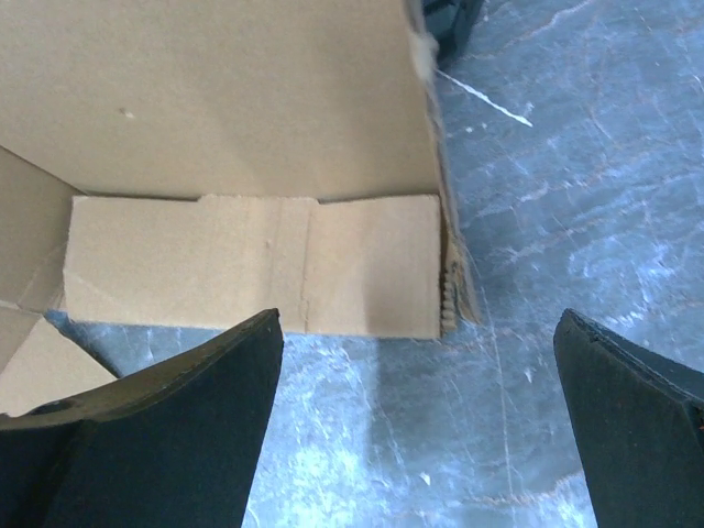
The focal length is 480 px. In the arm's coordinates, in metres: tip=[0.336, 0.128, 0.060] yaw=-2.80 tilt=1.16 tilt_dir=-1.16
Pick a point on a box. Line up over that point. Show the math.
Box: at (202, 178)
Going straight down, the gripper lands at: (436, 336)
Error right in the image ≈ -0.098 m
Error up in the image ≈ 0.067 m
Image right, in the arm's axes = (cos(yaw), sin(yaw)) = (cos(-2.80), sin(-2.80)) = (-0.942, -0.335)
Image up, in the arm's axes = (-sin(yaw), cos(yaw)) = (0.335, -0.942)
Move = error right × image right + error up × image up = -0.098 × (-0.942, -0.335) + 0.067 × (0.335, -0.942) = (0.115, -0.030) m
New position = tip + move = (0.336, 0.128) + (0.115, -0.030) = (0.451, 0.098) m
Distance to move = √(0.115² + (-0.030)²) = 0.119 m
Lined up before moving (within 0.02 m)? 0.119 ≥ 0.02, so no
